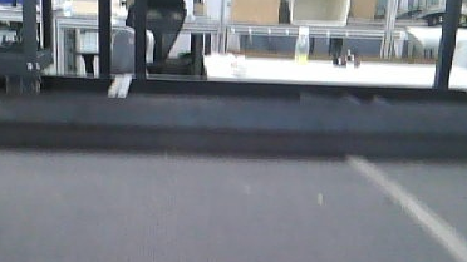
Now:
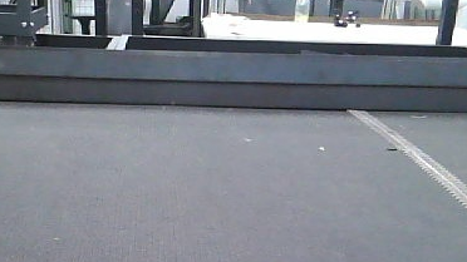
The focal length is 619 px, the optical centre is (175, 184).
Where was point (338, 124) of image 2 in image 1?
[336, 173]
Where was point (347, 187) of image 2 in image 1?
[344, 238]
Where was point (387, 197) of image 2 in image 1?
[383, 249]
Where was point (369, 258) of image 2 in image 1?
out of view
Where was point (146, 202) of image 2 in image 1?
[148, 254]
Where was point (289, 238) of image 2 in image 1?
out of view
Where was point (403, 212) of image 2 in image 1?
out of view
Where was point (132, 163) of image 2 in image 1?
[134, 213]
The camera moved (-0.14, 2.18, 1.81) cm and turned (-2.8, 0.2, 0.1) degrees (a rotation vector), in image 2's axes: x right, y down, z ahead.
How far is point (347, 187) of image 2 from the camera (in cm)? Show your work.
Match in image 1: (344, 238)
Lens distortion: small
Without the rotation = (344, 238) rotated by (2.8, -0.2, -0.1) degrees = (341, 207)
Parallax in y = 207 − 187 = 20 px
Pixels from centre = 207 − 184 = 23 px
Depth = (focal length × move down − pixels from centre × move ahead) ÷ parallax = (619 × 2.18 − 23 × 1.81) ÷ 20 = (1349.42 − 41.63) ÷ 20 = 1307.79 ÷ 20 = 65.4 cm
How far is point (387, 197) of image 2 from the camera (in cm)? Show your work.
Match in image 1: (383, 249)
Lens distortion: small
Without the rotation = (383, 249) rotated by (2.8, -0.2, -0.1) degrees = (380, 218)
Parallax in y = 218 − 197 = 21 px
Pixels from centre = 218 − 184 = 34 px
Depth = (focal length × move down − pixels from centre × move ahead) ÷ parallax = (619 × 2.18 − 34 × 1.81) ÷ 21 = (1349.42 − 61.54) ÷ 21 = 1287.88 ÷ 21 = 61.3 cm
